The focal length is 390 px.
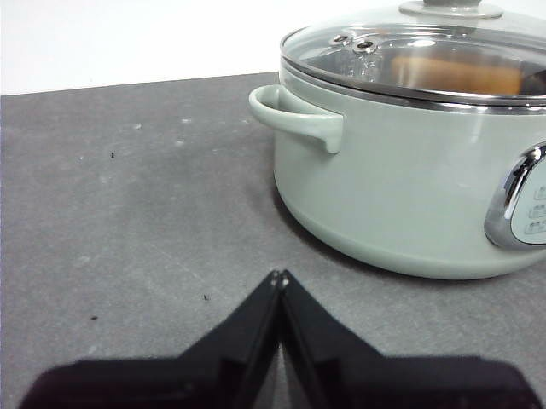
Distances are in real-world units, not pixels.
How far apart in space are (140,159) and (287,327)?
38.8 centimetres

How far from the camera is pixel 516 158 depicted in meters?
0.207

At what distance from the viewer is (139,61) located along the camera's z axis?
2.227ft

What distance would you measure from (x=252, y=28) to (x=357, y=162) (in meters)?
0.564

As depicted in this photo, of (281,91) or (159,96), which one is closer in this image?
(281,91)

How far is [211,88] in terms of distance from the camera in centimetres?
66.2

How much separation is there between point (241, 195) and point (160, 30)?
431 millimetres

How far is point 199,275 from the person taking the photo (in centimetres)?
29.2

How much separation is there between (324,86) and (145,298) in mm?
188

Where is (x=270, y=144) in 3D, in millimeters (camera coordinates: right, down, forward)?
(-11, -75, 480)

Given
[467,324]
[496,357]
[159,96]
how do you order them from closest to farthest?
[496,357], [467,324], [159,96]

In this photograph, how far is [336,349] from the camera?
0.081 m

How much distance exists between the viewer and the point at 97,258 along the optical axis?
0.308 metres

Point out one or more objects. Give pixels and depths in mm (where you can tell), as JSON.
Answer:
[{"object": "pot", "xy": [402, 195], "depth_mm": 231}, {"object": "yellow-orange corn", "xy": [455, 75]}, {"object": "lid", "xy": [426, 48]}]

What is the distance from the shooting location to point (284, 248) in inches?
12.52

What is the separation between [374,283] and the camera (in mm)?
285

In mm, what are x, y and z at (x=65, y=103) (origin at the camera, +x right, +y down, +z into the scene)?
(-330, -157, 601)

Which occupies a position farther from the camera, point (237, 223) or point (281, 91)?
point (237, 223)
